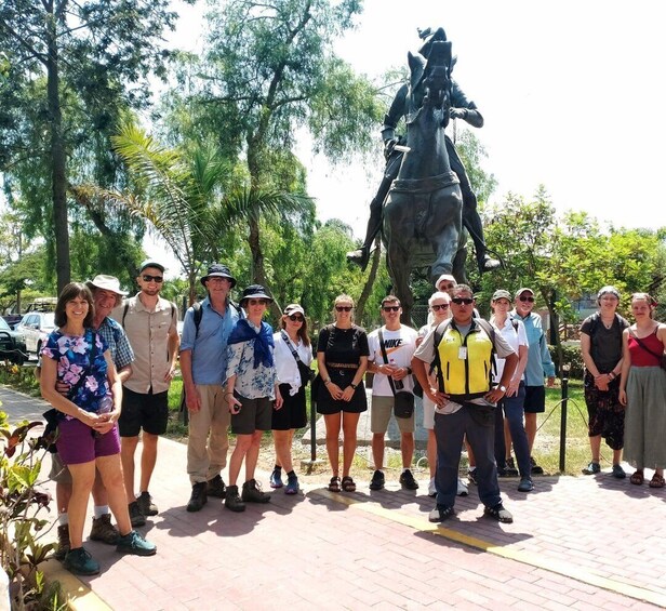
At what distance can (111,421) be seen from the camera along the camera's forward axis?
410 centimetres

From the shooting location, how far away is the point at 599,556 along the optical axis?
4262mm

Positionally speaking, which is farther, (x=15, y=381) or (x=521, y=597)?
(x=15, y=381)

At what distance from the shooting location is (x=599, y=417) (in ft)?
21.9

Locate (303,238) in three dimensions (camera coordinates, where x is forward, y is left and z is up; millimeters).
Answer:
(21172, 1019, 2297)

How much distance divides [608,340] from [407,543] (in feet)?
11.2

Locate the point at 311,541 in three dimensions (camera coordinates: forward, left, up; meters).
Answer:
(4.60, 0.16, -1.76)

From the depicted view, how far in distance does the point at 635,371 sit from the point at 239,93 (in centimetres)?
1399

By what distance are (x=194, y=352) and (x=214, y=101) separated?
1343cm

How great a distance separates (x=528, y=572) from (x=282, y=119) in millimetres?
15947

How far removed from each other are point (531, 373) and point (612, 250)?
15.3 metres

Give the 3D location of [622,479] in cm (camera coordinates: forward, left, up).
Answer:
(637, -298, -179)

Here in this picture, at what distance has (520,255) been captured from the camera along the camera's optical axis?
67.5 ft

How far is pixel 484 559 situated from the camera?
4191mm

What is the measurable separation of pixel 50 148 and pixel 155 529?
12.8 m

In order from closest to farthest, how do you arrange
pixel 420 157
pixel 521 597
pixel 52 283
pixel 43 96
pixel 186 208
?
pixel 521 597 → pixel 420 157 → pixel 186 208 → pixel 43 96 → pixel 52 283

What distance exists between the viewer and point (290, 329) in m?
6.14

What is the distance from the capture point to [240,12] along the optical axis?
1741 centimetres

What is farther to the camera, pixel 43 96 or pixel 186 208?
pixel 43 96

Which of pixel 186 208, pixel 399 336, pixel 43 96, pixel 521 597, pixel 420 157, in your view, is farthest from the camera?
pixel 43 96

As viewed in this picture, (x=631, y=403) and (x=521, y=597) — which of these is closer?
(x=521, y=597)

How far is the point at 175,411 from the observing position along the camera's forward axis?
40.4 feet

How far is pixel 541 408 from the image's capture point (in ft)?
21.4
